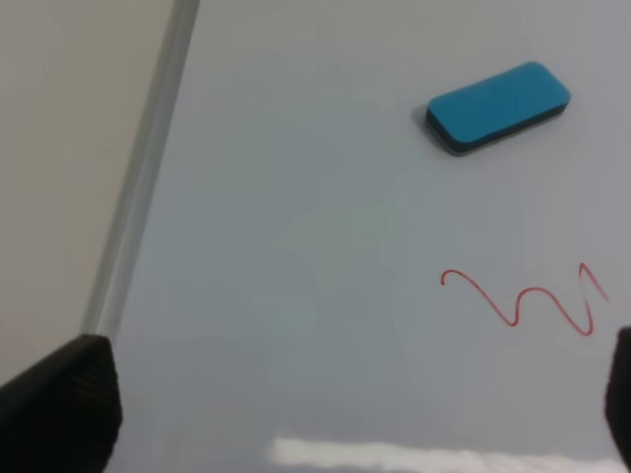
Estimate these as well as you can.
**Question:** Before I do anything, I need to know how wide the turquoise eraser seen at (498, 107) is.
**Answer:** 5.1 cm

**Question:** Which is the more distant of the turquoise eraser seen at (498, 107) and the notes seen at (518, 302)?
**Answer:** the turquoise eraser

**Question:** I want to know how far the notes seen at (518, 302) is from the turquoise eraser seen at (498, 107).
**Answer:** 15.9 cm

